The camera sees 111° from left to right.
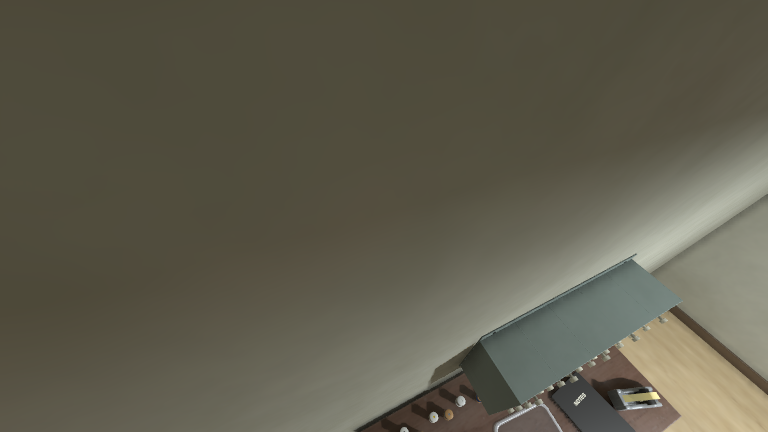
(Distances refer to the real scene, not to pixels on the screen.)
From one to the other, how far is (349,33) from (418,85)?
3.5 cm

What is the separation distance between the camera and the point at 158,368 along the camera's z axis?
0.174 m

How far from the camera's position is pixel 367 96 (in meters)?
0.105

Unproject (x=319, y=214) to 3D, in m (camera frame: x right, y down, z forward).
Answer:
(-0.033, -0.001, 0.139)

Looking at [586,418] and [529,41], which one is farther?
[586,418]

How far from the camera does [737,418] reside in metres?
1.539

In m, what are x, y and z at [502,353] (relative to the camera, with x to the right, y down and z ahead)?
(0.291, 0.338, 0.663)

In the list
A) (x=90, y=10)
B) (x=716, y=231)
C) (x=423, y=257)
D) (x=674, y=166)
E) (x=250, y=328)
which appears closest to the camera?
(x=90, y=10)

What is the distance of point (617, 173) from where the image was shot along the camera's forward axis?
0.277m

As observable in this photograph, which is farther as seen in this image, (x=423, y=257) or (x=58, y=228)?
(x=423, y=257)

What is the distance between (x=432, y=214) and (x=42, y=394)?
0.792ft

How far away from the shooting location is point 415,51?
100mm

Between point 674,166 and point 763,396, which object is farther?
point 763,396

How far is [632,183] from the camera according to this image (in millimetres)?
321

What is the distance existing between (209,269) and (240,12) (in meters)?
0.112

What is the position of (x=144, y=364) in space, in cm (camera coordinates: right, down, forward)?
(-14.7, 9.1, 16.5)

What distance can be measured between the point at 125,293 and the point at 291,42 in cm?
13.1

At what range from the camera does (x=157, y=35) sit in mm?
69

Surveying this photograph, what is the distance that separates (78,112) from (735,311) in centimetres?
275.2

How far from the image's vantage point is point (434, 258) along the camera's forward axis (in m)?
0.234

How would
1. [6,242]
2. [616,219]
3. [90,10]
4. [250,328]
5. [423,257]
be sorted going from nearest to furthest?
[90,10] < [6,242] < [250,328] < [423,257] < [616,219]

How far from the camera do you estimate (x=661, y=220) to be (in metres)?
0.588

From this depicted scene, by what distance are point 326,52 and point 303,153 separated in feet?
0.126
